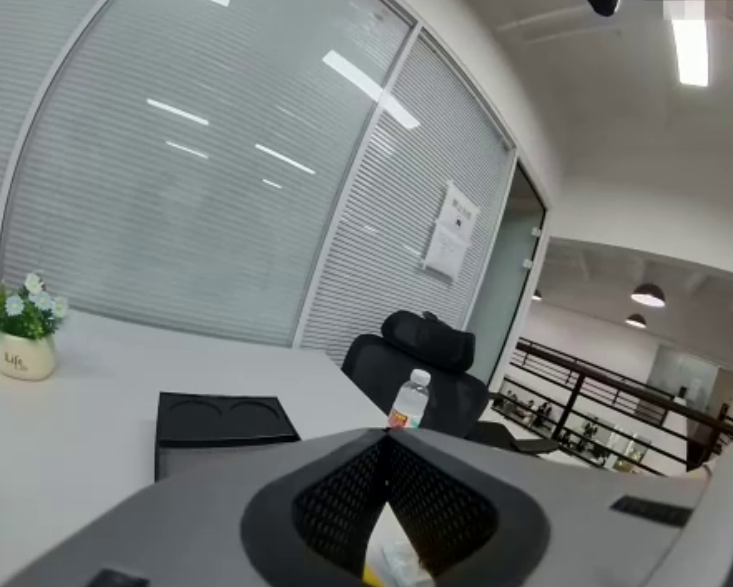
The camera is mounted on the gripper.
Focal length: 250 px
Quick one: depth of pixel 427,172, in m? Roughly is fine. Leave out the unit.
1.19
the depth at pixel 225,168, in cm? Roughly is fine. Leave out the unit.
73
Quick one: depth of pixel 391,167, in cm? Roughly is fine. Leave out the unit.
107
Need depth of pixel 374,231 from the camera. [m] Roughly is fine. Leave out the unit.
1.10
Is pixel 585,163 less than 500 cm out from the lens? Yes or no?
yes
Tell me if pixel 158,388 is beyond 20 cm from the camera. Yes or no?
yes
